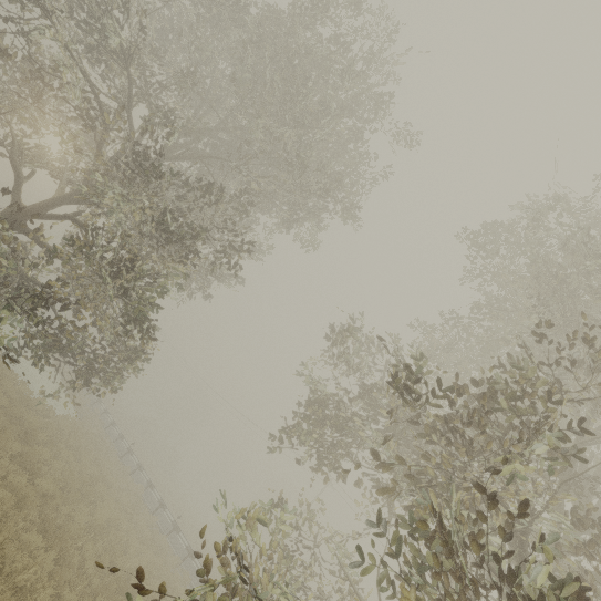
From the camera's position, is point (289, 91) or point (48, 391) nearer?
point (289, 91)

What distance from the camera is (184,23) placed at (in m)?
13.7

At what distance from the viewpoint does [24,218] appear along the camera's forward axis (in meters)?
10.3

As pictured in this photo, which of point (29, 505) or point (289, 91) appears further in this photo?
point (289, 91)

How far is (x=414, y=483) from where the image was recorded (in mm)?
5831

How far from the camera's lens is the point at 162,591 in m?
4.06

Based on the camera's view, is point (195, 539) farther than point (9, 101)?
Yes

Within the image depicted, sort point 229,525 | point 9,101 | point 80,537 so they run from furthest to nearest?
point 9,101, point 80,537, point 229,525

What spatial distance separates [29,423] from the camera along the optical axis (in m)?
12.6

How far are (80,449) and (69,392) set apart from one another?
1465 cm

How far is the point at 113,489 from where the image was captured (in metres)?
17.2

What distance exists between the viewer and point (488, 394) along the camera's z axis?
225 inches

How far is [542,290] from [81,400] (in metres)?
31.1

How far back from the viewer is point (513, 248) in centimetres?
1115

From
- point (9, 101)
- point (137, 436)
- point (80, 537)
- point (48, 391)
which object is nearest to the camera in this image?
point (80, 537)

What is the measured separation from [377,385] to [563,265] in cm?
605

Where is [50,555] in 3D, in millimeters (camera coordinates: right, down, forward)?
(-5375, 5464, 7924)

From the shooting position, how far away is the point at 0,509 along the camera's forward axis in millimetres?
8001

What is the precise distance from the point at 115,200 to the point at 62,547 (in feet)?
28.9

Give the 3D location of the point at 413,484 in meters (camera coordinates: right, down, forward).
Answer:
(1.85, 2.98, 5.83)

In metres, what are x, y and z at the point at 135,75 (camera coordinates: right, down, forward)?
(-4.89, -6.70, 10.43)
